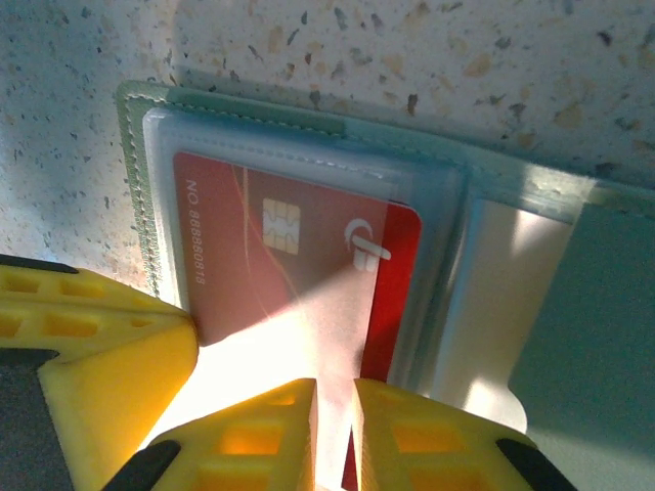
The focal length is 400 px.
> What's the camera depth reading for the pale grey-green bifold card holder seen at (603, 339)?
6.5 centimetres.
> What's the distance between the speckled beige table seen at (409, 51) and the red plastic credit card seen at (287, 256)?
4.4 centimetres.
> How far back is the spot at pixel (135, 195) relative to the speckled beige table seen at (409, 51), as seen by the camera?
4.8 centimetres.
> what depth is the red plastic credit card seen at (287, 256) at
8.3 centimetres.
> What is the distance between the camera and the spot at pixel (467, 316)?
7.5 centimetres.
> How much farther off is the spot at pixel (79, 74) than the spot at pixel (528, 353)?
3.9 centimetres.
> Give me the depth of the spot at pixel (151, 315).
9.9 centimetres.
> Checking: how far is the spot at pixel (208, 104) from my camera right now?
8.9 centimetres.
